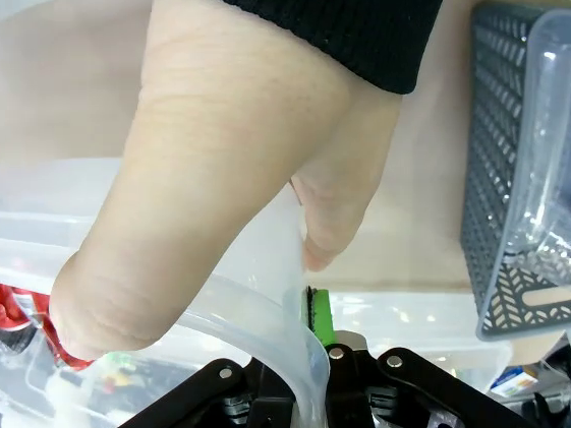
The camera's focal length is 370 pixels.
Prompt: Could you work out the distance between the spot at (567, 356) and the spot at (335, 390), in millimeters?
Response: 2805 millimeters

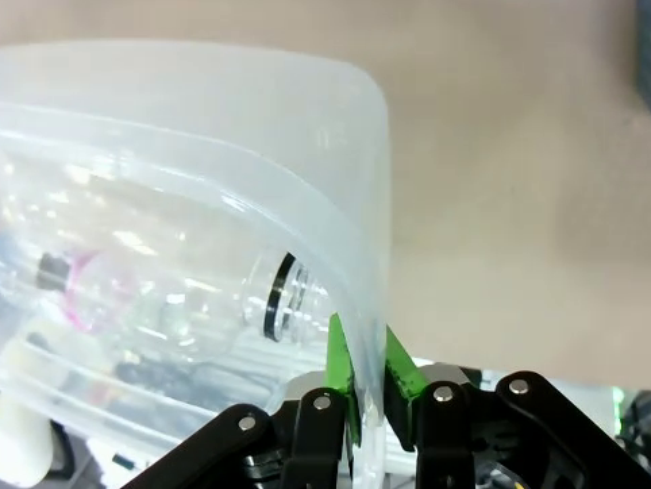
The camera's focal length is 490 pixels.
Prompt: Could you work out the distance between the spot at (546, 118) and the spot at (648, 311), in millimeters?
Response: 227 millimeters

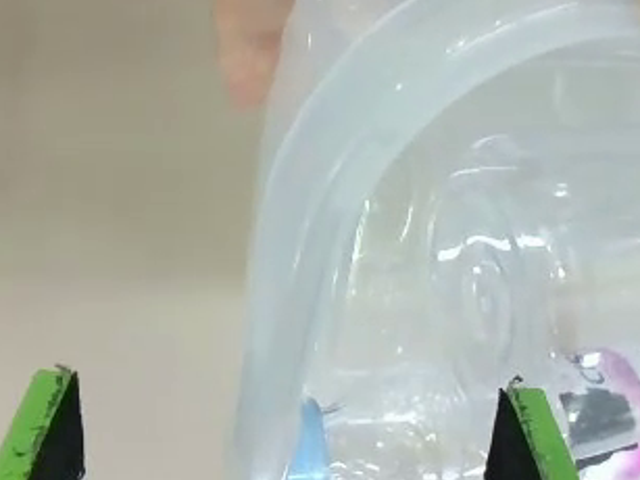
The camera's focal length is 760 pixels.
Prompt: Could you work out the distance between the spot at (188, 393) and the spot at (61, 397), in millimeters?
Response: 301 millimeters

